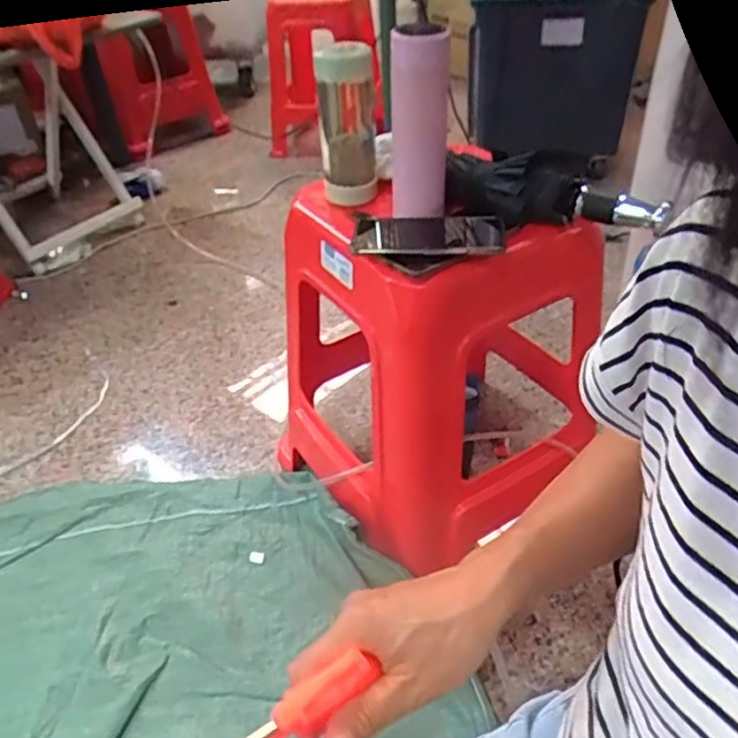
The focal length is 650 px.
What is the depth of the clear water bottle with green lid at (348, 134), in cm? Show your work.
Edge pixels: (341, 41), (356, 206)
Actual span: about 18.8 cm
Apparent span = sqrt((356 - 341)^2 + (206 - 41)^2) = 166 px
Distance from the camera = focal length * actual span / apparent span = 650 * 18.8 / 166 = 73.6 cm
